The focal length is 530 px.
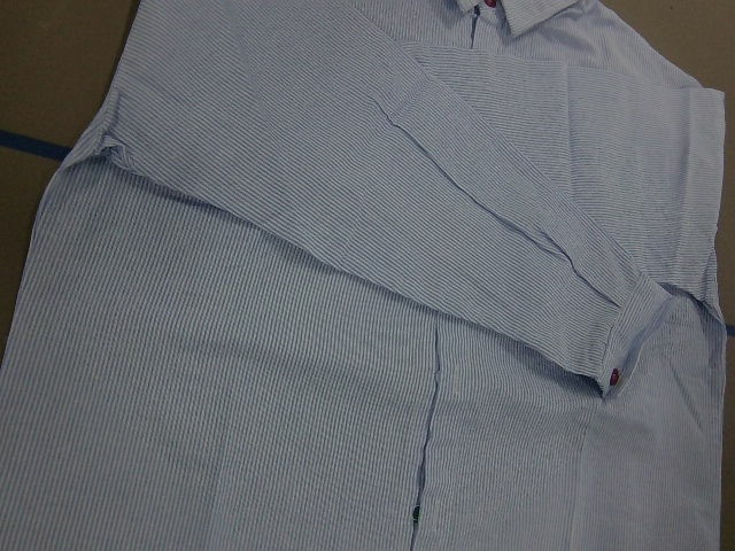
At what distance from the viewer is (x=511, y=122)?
444 millimetres

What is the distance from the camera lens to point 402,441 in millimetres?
366

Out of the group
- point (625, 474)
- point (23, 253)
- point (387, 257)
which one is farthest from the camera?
point (625, 474)

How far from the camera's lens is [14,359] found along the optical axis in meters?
0.301

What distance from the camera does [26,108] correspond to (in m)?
0.327

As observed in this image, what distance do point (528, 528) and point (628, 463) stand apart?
4.09 inches

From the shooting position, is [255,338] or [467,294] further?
[467,294]

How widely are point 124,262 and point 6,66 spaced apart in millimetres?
142

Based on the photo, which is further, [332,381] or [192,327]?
[332,381]

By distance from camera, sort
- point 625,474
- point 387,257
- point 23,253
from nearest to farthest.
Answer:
point 23,253 < point 387,257 < point 625,474

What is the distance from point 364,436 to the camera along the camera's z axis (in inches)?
14.07

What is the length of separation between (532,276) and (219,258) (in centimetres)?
23.8

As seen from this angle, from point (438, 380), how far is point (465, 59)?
264 mm

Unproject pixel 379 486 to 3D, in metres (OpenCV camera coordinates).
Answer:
(0.008, 0.138, 0.354)

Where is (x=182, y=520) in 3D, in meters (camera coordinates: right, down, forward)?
(-0.110, 0.143, 0.314)

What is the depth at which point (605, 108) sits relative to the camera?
1.585 feet

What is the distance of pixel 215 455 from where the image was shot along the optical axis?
326 millimetres

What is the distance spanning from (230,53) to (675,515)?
1.622 feet

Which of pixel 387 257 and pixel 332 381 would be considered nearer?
pixel 332 381

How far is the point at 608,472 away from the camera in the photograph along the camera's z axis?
1.358 feet

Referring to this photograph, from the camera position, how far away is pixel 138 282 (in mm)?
329

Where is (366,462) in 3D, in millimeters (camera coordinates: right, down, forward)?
(-1, 122, 355)

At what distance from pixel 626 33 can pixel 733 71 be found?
5.59 inches
